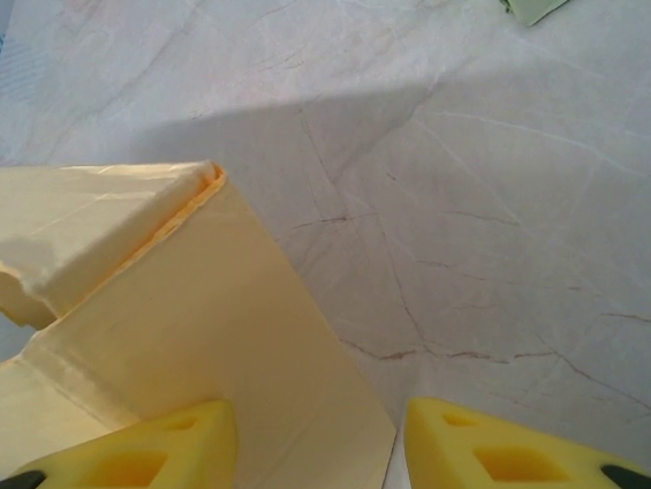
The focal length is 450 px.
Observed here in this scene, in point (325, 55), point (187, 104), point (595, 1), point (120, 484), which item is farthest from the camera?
point (187, 104)

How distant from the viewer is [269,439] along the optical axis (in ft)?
0.33

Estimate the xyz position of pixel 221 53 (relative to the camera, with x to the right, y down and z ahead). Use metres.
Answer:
(-0.057, -0.104, 0.245)

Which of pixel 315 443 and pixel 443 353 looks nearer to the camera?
pixel 315 443

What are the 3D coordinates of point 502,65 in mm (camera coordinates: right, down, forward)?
(55, -56, 143)

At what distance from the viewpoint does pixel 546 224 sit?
12.5 cm

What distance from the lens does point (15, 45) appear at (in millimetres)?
541

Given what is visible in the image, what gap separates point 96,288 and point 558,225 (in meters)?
0.11

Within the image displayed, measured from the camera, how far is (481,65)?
148 mm

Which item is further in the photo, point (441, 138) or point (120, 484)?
point (441, 138)

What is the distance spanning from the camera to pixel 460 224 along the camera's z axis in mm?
141

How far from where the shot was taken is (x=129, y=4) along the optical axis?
34.2cm

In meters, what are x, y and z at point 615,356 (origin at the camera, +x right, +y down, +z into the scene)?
(0.070, 0.027, 0.110)

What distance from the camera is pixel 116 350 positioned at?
2.93 inches

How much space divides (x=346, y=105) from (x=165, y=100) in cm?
14.7

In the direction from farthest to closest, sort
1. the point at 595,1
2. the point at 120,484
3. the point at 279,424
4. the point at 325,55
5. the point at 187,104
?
the point at 187,104
the point at 325,55
the point at 595,1
the point at 279,424
the point at 120,484

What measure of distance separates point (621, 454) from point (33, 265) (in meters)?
0.13

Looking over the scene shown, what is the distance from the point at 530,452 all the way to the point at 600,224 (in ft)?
0.24

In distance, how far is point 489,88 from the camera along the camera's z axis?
0.14m

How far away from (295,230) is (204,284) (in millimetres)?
101

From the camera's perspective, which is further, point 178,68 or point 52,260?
point 178,68

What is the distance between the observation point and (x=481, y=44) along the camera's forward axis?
14.9 cm
